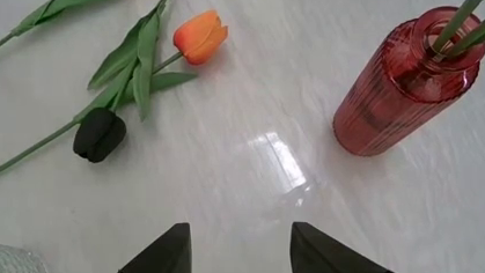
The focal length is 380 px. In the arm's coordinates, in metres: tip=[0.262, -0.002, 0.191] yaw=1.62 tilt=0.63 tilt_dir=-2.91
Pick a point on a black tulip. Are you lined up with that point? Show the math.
Black tulip: at (100, 137)
Spot straight below the gripper: (251, 262)
Gap right in the image ≈ -0.114 m
Gap up in the image ≈ 0.094 m
Image right, in the arm's axes = (cos(yaw), sin(yaw)) = (cos(1.62), sin(1.62)) = (-0.049, 0.999)
Image up, in the arm's axes = (-sin(yaw), cos(yaw)) = (-0.999, -0.049)
Move = gap right × image right + gap up × image up = -0.114 × (-0.049, 0.999) + 0.094 × (-0.999, -0.049) = (-0.088, -0.118) m
Target = tip + move = (0.262, -0.002) + (-0.088, -0.118) = (0.174, -0.120) m
Length of the move = √((-0.088)² + (-0.118)²) = 0.147 m
Lined up (within 0.02 m)? 0.147 ≥ 0.02, so no
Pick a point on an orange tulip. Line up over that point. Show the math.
Orange tulip: at (201, 36)
Spot straight below the gripper: (251, 262)
Gap right in the image ≈ -0.034 m
Gap up in the image ≈ 0.178 m
Image right, in the arm's axes = (cos(yaw), sin(yaw)) = (cos(1.62), sin(1.62)) = (-0.049, 0.999)
Image up, in the arm's axes = (-sin(yaw), cos(yaw)) = (-0.999, -0.049)
Move = gap right × image right + gap up × image up = -0.034 × (-0.049, 0.999) + 0.178 × (-0.999, -0.049) = (-0.176, -0.043) m
Target = tip + move = (0.262, -0.002) + (-0.176, -0.043) = (0.086, -0.045) m
Length of the move = √((-0.176)² + (-0.043)²) = 0.181 m
Lined up before moving (within 0.02 m)? 0.181 ≥ 0.02, so no
